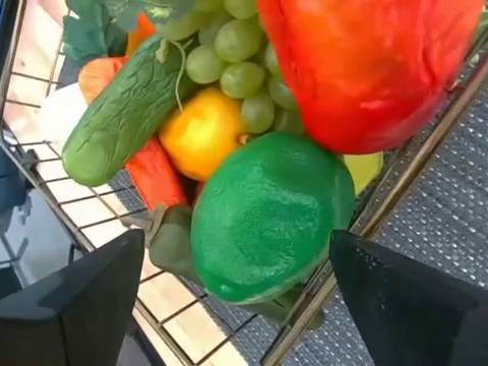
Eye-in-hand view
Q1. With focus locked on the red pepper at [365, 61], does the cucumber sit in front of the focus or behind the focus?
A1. behind the focus

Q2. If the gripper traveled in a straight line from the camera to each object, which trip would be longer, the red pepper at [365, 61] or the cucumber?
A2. the cucumber

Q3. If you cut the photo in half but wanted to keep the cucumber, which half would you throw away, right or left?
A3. right

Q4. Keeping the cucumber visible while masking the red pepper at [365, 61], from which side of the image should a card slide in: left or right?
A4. right

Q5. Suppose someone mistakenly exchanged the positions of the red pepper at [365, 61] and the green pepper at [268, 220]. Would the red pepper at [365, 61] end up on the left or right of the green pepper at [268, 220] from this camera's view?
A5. left

